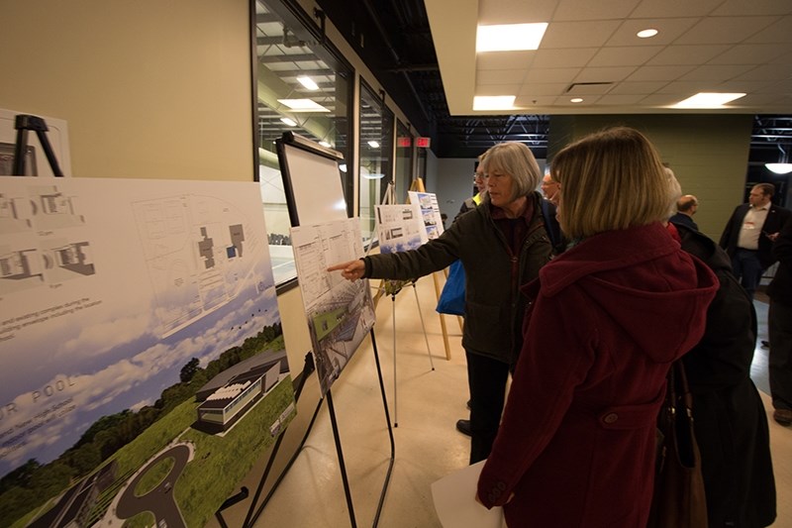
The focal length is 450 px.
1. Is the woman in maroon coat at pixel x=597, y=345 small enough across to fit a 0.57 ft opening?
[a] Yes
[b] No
b
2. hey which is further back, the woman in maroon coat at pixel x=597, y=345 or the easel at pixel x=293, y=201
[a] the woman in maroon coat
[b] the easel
b
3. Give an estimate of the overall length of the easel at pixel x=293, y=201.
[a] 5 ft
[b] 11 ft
a
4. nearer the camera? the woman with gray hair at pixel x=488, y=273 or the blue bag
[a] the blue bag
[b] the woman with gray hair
b
